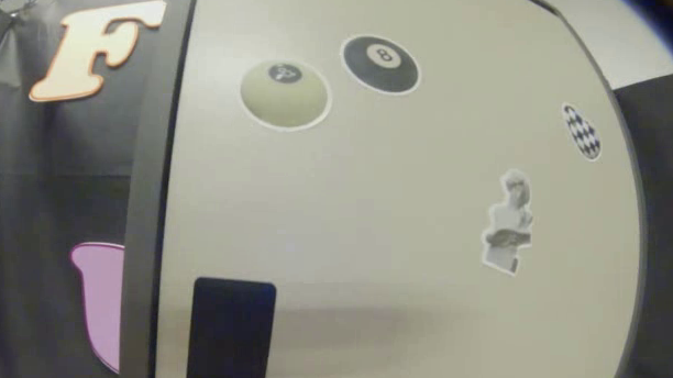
<question>Compute the depth of the cabinet door at (392, 304) in camera coordinates.</question>
<answer>14.5 cm.</answer>
<question>how far the cabinet door at (392, 304) from the spot at (345, 262)</question>
<answer>3.0 cm.</answer>
<question>Which is more close to camera, the spot at (217, 42) or the spot at (472, 87)?</question>
<answer>The spot at (217, 42).</answer>
<question>Camera-wise, the spot at (301, 263) or the spot at (426, 153), which is closer?</question>
<answer>The spot at (301, 263).</answer>
<question>i need the depth for the spot at (366, 265)</question>
<answer>14.3 cm.</answer>
<question>The spot at (298, 335): more than 5.7 cm from the lens or not? True or false?</question>
<answer>True.</answer>
<question>What is the depth value of the spot at (345, 262)?</question>
<answer>14.1 cm.</answer>
